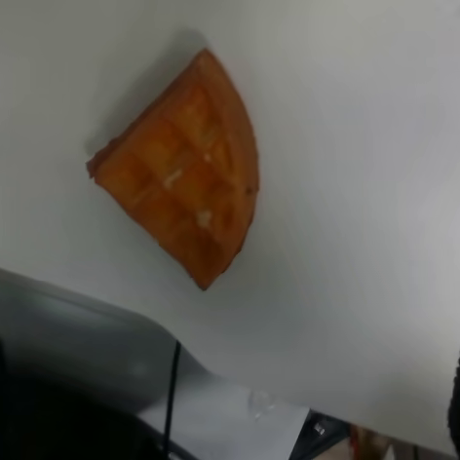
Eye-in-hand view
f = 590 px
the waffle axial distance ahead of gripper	6in
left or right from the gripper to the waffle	Left
